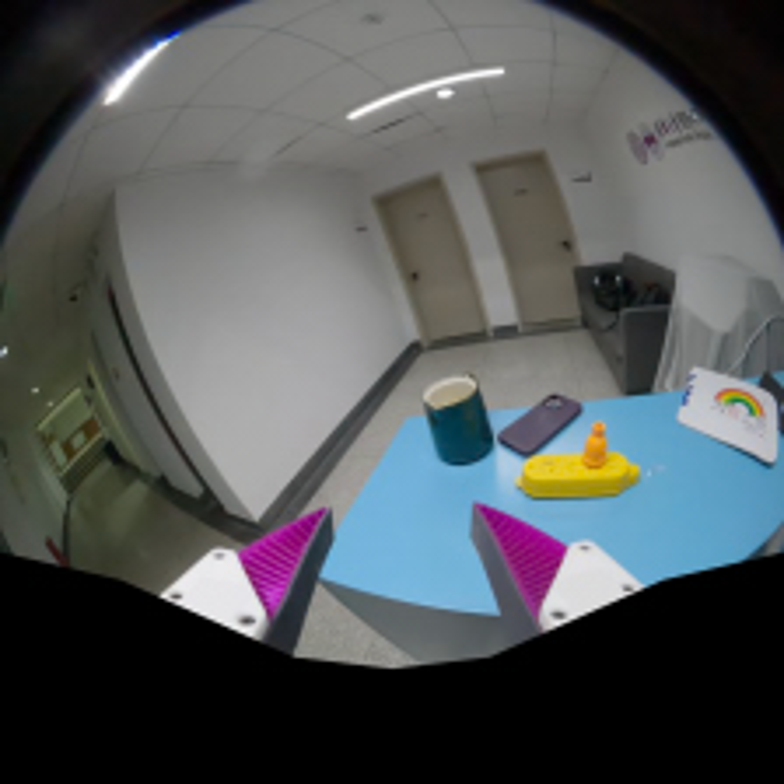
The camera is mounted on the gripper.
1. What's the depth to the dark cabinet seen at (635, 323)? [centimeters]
127.4
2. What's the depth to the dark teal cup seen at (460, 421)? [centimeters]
44.8
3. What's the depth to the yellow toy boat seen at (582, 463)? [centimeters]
34.2
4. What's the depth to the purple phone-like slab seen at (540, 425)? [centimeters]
47.9
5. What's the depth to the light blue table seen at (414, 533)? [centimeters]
38.7
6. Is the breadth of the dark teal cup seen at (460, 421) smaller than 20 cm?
Yes
